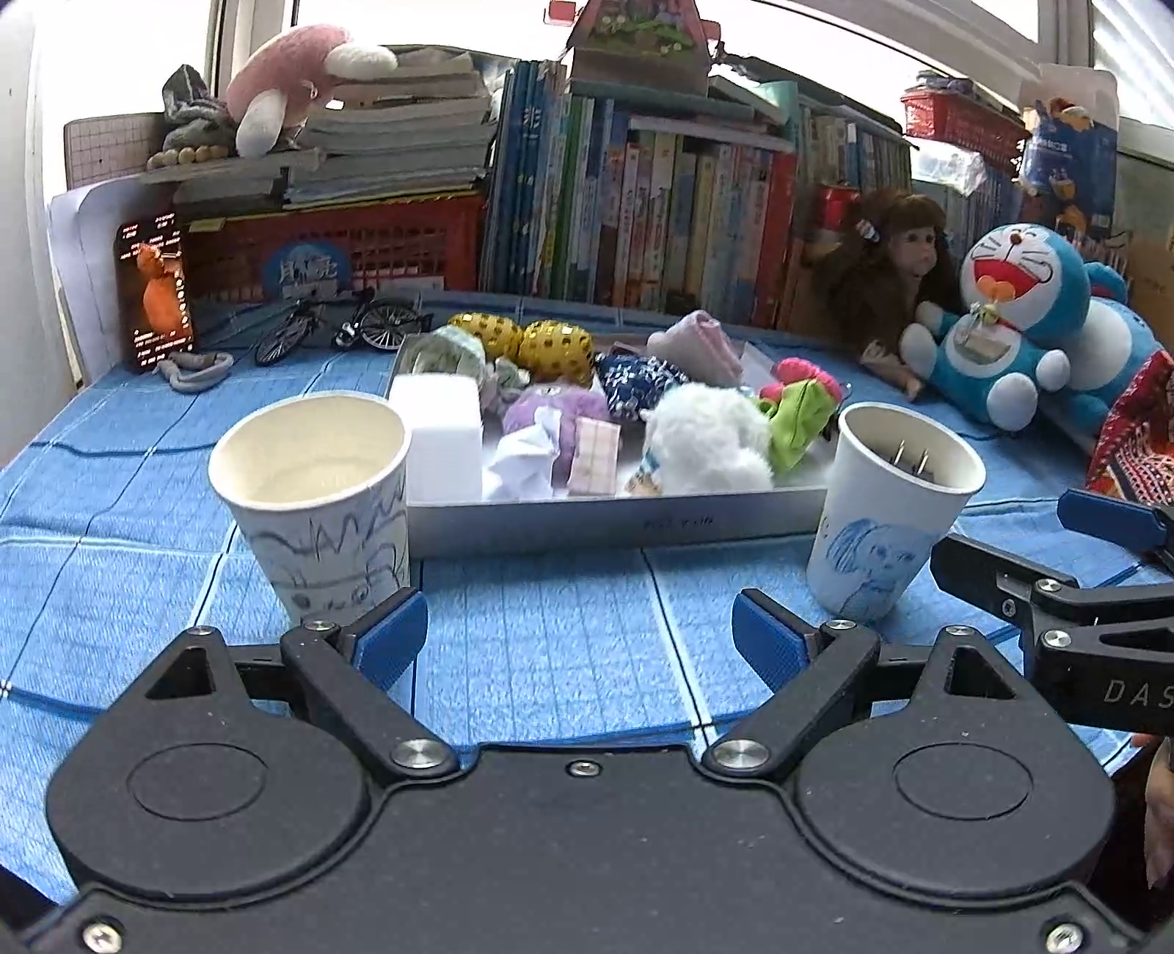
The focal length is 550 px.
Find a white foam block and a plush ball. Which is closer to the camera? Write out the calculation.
White foam block: at (438, 409), depth ≈ 26.8 cm
Plush ball: at (556, 349), depth ≈ 35.8 cm
Comparison: 26.8 < 35.8
Answer: white foam block
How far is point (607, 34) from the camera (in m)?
0.505
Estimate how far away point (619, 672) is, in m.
0.211
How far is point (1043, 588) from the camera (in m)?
0.099
